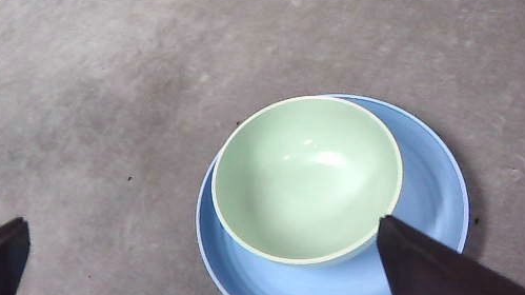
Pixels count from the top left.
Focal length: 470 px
Does pushing the gripper 7 inches ahead make its fingertips undershoot the green bowl at x=307, y=174?
=> yes
Is the tool center point of the end effector to the left of the green bowl at x=307, y=174?
=> yes
